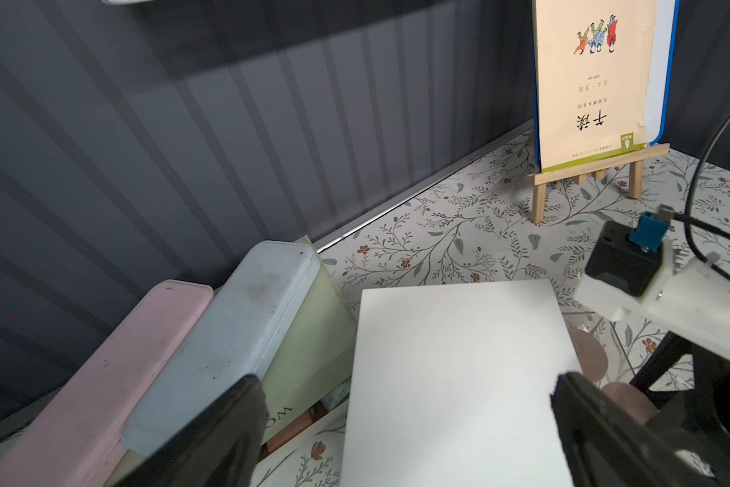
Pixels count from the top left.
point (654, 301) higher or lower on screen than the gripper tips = higher
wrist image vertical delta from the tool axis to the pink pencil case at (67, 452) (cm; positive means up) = -17.1
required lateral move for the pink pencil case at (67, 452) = left
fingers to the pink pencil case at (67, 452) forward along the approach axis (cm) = 7.1
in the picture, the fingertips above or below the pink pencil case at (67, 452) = above
